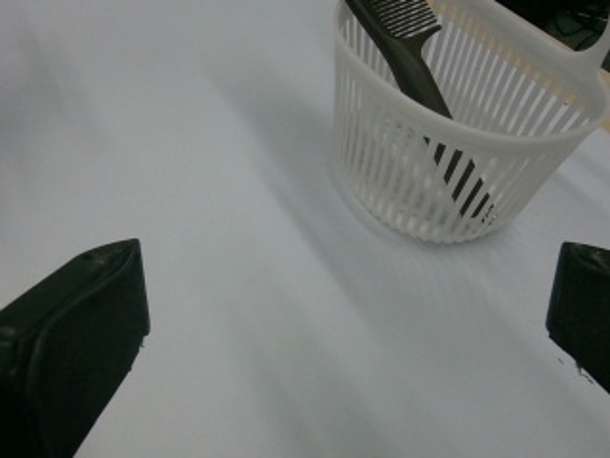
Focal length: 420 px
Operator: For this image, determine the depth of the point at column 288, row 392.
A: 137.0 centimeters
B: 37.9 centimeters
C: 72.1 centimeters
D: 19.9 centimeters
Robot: D
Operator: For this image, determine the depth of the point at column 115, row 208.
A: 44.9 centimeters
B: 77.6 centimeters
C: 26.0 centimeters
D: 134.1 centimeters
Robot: C
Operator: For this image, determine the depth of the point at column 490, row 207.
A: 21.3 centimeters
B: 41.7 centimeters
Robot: A
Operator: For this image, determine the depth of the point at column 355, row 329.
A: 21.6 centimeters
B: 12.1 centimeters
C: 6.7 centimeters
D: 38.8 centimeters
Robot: A
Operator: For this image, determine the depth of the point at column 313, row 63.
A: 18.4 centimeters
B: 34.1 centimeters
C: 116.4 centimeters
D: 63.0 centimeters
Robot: B
